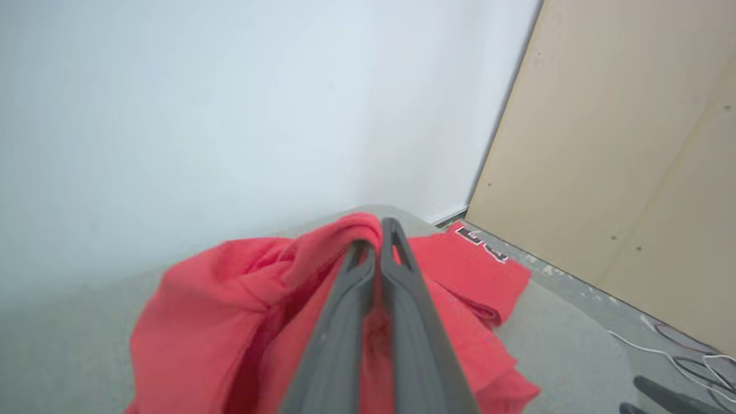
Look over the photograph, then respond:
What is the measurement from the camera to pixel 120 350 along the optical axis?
208 millimetres

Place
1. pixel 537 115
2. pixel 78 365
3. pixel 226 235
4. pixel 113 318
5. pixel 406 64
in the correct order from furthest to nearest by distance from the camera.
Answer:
pixel 537 115, pixel 406 64, pixel 226 235, pixel 113 318, pixel 78 365

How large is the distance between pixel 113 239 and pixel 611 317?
131.5 cm

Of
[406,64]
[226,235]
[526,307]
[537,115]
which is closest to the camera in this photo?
[526,307]

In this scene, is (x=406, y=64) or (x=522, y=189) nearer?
(x=406, y=64)

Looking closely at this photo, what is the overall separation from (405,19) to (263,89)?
364mm

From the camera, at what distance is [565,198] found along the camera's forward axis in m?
1.061

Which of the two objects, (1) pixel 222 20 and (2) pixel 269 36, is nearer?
(1) pixel 222 20

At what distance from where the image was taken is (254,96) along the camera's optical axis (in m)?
0.481

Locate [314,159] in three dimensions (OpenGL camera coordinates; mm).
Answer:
(-114, 100, -625)

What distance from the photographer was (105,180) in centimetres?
38.1

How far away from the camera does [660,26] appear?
2.590ft

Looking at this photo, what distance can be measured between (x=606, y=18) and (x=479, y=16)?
434 mm

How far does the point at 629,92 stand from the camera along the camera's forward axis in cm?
88.1

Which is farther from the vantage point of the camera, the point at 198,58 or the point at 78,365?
the point at 198,58

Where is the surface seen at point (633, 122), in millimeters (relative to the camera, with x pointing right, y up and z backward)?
(838, 268, -888)

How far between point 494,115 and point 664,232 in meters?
0.693

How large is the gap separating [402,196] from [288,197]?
42.2 centimetres

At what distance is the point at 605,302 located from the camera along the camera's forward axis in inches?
39.12

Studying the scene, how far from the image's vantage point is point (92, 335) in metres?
0.213

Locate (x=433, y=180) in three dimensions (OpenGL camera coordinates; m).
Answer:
(0.232, 0.095, -1.035)

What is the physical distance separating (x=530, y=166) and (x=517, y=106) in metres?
0.232

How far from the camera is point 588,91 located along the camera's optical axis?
951mm
